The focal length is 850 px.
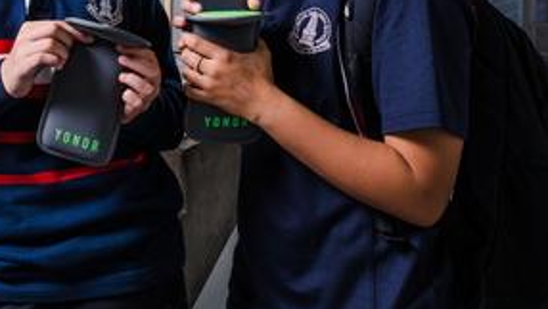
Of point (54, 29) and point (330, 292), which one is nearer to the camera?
point (54, 29)

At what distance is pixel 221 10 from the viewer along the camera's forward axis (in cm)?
112

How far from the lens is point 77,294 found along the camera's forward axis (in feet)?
3.59

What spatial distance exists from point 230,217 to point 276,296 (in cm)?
72

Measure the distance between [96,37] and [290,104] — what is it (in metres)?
0.26

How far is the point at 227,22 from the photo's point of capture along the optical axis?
3.43 ft

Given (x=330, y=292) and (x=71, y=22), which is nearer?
(x=71, y=22)

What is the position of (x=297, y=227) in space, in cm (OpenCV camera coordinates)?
(3, 10, 119)

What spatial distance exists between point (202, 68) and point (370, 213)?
298 millimetres

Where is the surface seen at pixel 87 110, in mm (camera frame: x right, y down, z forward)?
(-225, -53, 1005)

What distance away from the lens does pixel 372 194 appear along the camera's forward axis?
109 cm

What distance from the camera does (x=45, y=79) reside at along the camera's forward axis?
105 centimetres

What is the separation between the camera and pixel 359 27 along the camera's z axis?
1.10m

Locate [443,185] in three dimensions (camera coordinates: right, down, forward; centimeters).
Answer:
(21, 4, 113)

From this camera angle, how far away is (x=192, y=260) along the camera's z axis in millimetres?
1764

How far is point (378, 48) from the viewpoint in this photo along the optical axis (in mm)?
1078

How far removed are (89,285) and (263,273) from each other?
0.88 feet

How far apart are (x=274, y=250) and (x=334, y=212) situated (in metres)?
0.11

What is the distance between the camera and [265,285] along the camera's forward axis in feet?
4.09

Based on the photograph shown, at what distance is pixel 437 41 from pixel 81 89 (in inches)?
17.2

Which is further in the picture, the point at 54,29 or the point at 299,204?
the point at 299,204
